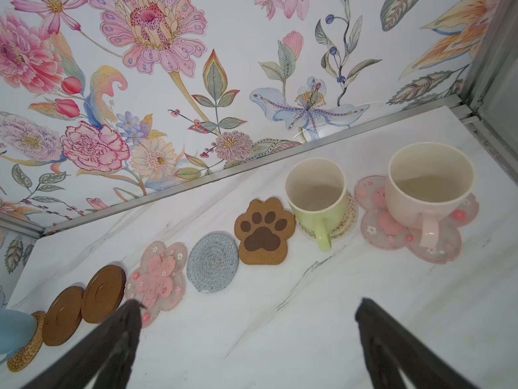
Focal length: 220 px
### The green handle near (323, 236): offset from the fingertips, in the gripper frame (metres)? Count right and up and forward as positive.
[0.097, -0.086, 0.153]

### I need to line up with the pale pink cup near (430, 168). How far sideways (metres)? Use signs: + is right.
0.245

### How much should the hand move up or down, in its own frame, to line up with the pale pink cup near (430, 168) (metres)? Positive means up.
-0.023

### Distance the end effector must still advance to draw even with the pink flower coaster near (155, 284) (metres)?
0.252

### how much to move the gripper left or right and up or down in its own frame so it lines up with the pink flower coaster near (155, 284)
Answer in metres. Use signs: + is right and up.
[-0.181, -0.278]

